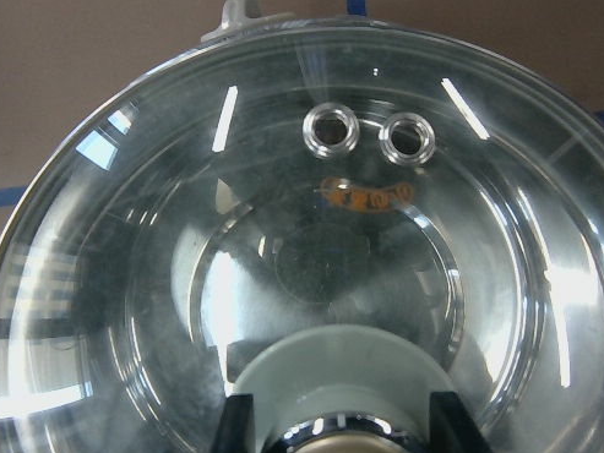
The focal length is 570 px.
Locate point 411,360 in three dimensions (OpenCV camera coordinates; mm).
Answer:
(30, 37, 156)

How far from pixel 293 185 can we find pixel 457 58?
89 mm

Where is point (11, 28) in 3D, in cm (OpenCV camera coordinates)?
(-15.6, -10.6, 30.1)

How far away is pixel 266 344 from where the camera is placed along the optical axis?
261 mm

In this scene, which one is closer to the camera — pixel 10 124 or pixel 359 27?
pixel 359 27

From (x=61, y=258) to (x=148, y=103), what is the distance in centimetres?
6.2

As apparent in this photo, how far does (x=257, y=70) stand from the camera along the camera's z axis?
18.3cm

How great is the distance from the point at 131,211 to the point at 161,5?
143 mm

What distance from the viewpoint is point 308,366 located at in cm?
15.2

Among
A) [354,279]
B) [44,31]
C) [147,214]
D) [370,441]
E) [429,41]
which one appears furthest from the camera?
[44,31]

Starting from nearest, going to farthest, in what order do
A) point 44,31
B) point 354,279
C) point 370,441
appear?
point 370,441 → point 354,279 → point 44,31

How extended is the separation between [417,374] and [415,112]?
9.3 cm

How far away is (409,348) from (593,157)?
85 millimetres

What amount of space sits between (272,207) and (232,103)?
0.198 feet

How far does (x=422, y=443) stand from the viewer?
137 mm

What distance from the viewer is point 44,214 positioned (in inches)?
7.17

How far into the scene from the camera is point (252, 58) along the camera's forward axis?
0.178m

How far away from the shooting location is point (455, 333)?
257mm

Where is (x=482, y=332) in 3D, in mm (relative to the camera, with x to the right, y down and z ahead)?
(80, 47, 251)

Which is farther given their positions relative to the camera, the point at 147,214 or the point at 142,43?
the point at 142,43

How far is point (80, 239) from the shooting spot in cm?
19.7

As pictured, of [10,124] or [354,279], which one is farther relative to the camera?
[10,124]

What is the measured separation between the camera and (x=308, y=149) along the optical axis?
220 mm
